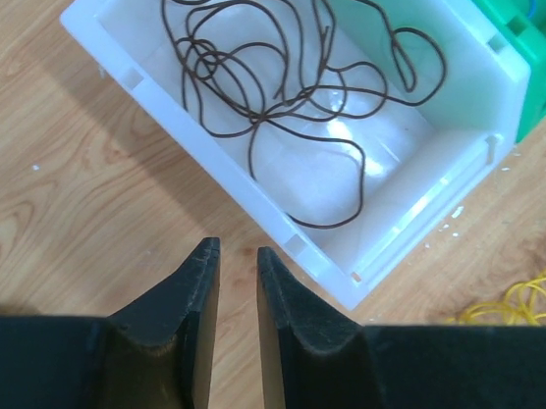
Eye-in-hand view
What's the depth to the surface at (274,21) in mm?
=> roughly 232 mm
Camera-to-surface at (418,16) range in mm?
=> roughly 182 mm
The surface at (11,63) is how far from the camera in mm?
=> roughly 218 mm
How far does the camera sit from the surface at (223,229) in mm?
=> roughly 240 mm
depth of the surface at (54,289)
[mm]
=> roughly 230 mm
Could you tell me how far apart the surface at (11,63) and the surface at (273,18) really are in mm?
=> roughly 146 mm
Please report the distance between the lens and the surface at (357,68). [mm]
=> roughly 241 mm
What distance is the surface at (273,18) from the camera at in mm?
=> roughly 232 mm
